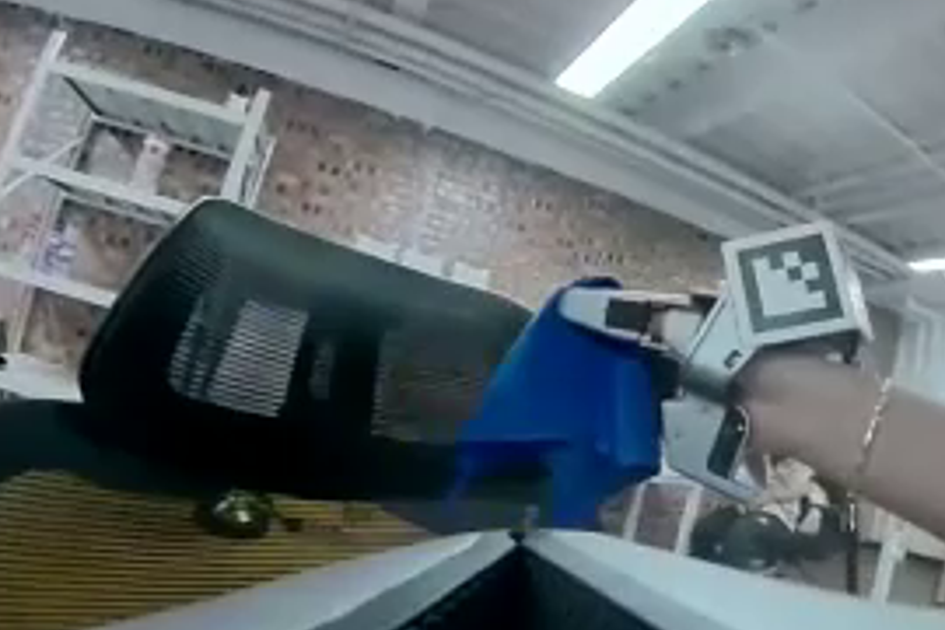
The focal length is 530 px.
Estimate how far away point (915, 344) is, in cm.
414.3
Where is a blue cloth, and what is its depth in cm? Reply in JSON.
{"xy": [572, 404], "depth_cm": 35.1}
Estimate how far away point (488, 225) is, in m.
3.062
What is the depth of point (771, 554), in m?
2.489
